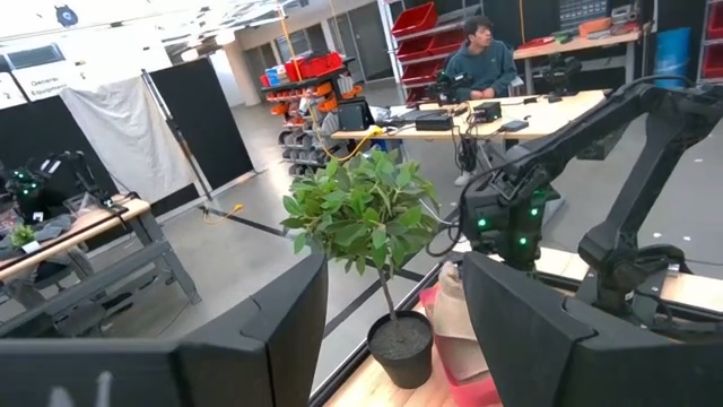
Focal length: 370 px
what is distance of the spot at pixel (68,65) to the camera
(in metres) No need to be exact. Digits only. 4.1
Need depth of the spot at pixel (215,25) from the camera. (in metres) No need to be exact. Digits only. 4.9
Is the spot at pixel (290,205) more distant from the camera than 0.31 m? Yes
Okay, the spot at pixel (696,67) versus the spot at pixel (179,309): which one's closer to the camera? spot at pixel (179,309)
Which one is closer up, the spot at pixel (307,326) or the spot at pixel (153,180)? spot at pixel (307,326)
